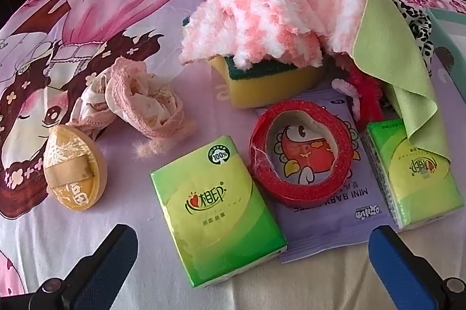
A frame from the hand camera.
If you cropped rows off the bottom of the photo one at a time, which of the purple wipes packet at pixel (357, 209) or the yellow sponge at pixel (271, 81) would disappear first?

the purple wipes packet

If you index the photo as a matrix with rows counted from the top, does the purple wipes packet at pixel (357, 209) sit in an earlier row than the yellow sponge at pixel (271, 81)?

no

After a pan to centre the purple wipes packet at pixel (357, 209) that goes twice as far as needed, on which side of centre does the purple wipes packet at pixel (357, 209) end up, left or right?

left

